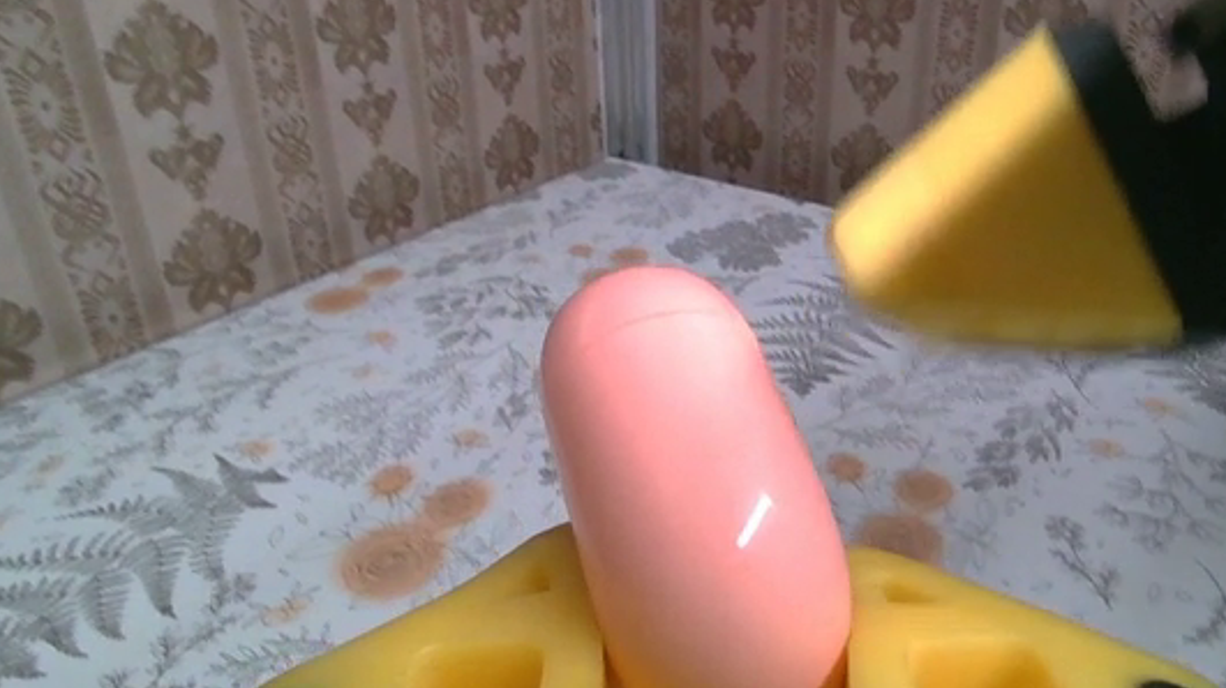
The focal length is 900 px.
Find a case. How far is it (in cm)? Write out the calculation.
Position in the image: (691, 513)
Opposite edges: (585, 578), (829, 507)
Size in pixels = √((829 - 585)² + (578 - 507)²) = 254 px
Real size ≈ 2.0 cm
Depth = focal length · real size / size in pixels = 900 · 2.0 / 254 = 7.1 cm
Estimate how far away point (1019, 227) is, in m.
0.144
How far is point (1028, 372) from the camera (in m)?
0.526
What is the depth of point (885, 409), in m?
0.490
